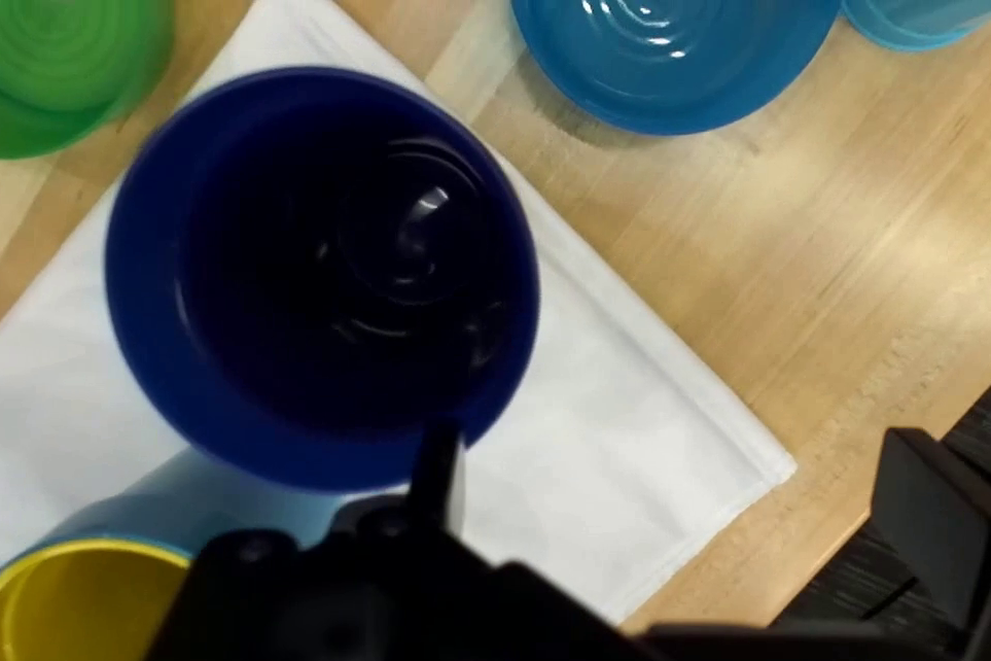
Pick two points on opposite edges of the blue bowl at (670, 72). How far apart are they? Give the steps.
Actual span ~ 9.6 cm
Edges: (540, 67), (804, 67)
Span in pixels = 804 - 540 = 264 px
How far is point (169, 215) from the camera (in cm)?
16.4
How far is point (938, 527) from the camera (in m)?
0.136
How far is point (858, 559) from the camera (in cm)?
146.5
